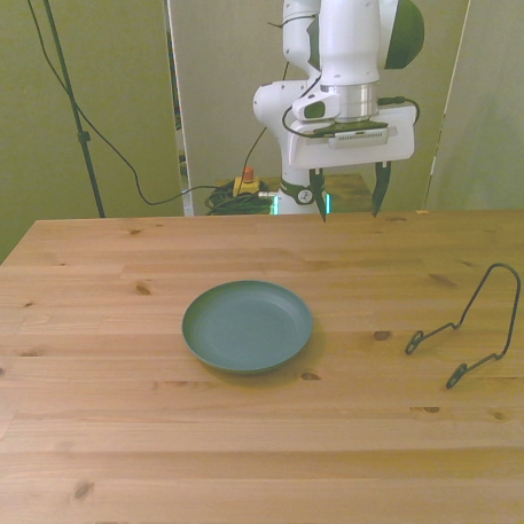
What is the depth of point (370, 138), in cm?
69.6
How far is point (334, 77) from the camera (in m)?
0.645
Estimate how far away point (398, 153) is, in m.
0.705
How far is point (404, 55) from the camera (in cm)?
69.6
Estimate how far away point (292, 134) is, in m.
0.688
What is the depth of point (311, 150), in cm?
70.5
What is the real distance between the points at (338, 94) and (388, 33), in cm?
13.5
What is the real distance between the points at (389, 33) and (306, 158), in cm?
22.0
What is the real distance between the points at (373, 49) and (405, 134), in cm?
14.1
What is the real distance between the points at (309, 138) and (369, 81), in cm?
11.7
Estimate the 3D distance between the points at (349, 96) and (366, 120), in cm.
5.5
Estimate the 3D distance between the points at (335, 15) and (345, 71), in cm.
7.3
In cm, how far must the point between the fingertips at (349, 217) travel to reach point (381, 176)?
8.8
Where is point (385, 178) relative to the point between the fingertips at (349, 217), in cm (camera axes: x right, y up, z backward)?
4.9, 6.0, 4.3
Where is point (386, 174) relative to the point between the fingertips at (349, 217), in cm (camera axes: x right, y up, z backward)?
5.0, 6.5, 4.6
